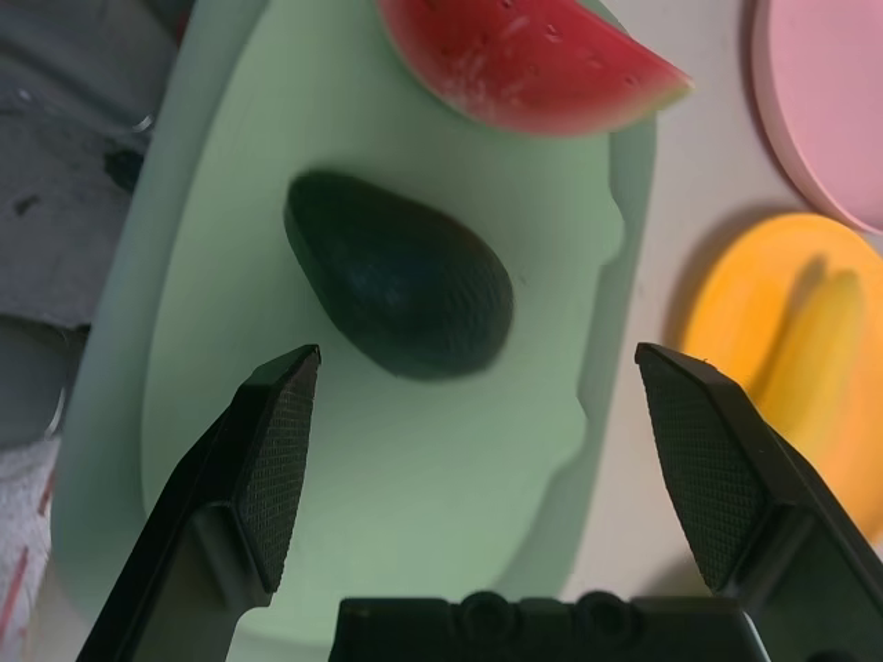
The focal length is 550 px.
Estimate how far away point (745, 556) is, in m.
0.082
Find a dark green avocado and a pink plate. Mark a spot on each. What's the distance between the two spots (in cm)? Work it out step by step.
Dark green avocado: pixel (406, 282), depth: about 19.1 cm
Pink plate: pixel (817, 47), depth: about 27.3 cm
Difference across the image: about 24.1 cm
Depth difference = 27.3 - 19.1 = 8.2 cm
Straight-line distance = sqrt(difference across the image^2 + depth difference^2) = sqrt(24.1^2 + 8.2^2) = 25.5 cm
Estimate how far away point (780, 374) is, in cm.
26.3
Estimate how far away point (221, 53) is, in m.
0.190
